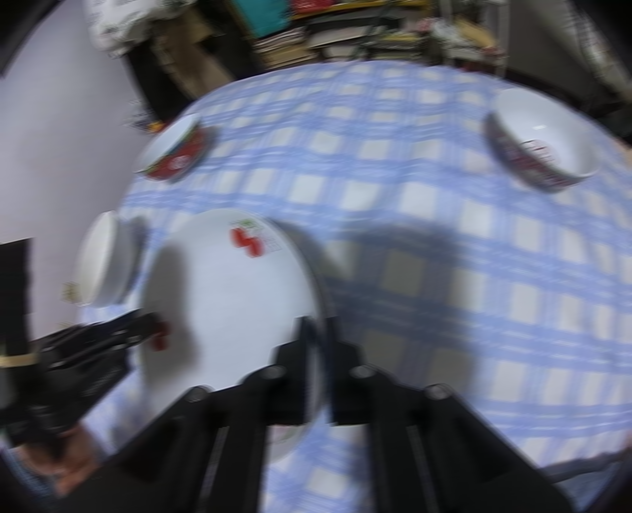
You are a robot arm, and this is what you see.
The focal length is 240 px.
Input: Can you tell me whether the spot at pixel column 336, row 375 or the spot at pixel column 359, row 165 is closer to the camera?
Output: The spot at pixel column 336, row 375.
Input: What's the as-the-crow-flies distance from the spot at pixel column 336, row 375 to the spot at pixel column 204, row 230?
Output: 137 mm.
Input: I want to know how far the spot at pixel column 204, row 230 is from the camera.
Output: 163 mm.
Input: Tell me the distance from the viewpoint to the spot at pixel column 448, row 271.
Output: 152 mm.
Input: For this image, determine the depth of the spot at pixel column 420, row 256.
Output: 160 mm.
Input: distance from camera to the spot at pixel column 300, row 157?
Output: 219 mm.
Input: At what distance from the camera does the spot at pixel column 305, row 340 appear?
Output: 100 mm.
